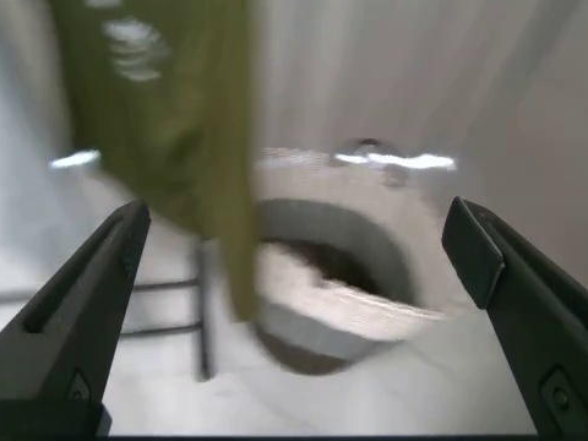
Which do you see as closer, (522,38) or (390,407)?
(390,407)

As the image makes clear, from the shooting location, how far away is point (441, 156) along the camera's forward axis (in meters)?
1.73

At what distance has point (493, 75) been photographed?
1.45m

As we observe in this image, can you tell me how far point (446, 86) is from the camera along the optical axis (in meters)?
1.45

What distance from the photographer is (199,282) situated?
116.2 cm

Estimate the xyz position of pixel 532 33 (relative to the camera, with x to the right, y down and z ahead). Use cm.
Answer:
(77.3, -60.9, 133.4)

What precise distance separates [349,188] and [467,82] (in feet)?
2.65

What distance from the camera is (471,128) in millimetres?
1628

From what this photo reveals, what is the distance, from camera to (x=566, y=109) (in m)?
1.10

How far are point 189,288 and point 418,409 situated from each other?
0.70 m

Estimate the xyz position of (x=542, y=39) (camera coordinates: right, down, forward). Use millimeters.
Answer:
(822, -602, 1366)

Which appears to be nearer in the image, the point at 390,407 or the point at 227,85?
the point at 227,85

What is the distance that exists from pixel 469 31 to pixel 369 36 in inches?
13.04

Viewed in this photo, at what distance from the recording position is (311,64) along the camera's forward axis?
1324mm

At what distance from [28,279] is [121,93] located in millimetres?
777

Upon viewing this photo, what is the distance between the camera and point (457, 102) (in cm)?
151.5

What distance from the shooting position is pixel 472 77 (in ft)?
4.73

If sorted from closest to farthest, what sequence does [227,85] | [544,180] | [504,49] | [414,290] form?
[227,85], [414,290], [544,180], [504,49]

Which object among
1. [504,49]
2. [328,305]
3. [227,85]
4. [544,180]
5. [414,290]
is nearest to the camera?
[227,85]

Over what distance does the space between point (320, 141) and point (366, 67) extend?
33.1 centimetres

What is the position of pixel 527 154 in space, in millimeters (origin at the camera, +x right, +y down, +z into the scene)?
(685, -194, 1212)

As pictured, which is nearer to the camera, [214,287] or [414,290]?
[414,290]

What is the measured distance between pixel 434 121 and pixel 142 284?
1214mm
